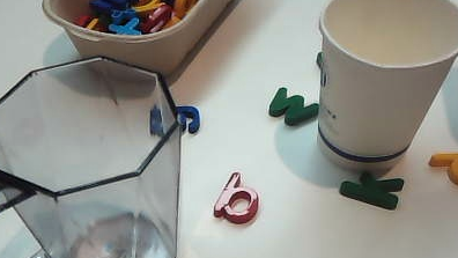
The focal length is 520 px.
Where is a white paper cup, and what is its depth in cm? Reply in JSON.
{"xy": [394, 36], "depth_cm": 29.9}
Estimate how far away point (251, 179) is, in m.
0.318
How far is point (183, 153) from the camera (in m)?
0.336
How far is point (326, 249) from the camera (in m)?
0.283
